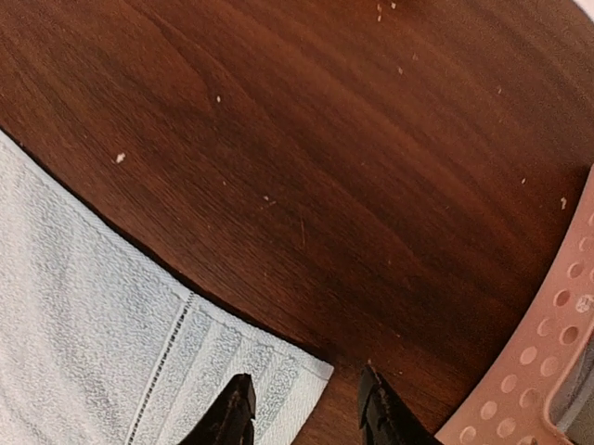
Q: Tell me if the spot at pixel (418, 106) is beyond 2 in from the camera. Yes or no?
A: yes
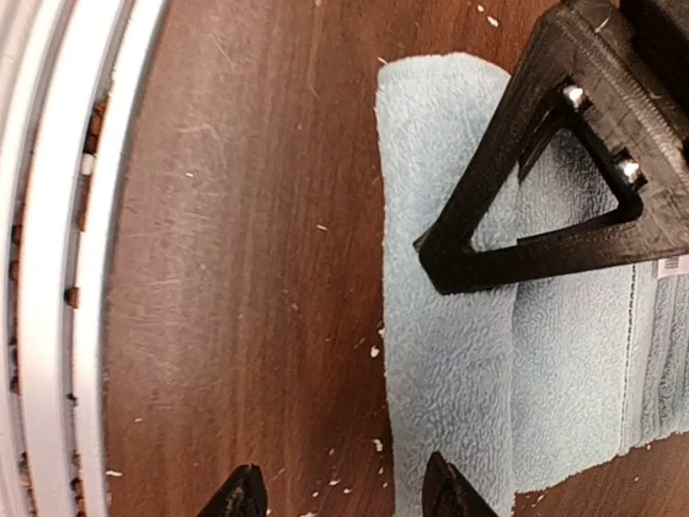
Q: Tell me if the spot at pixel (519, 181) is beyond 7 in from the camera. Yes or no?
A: no
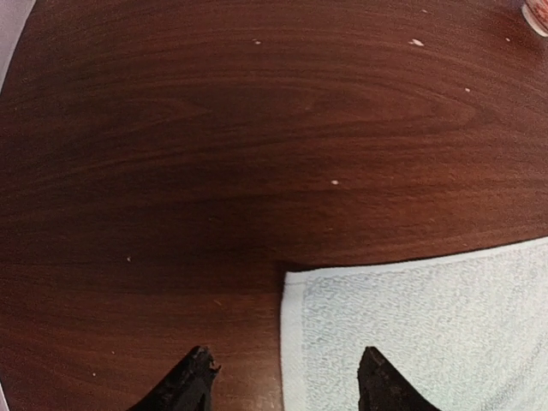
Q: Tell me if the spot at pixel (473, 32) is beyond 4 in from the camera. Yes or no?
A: yes
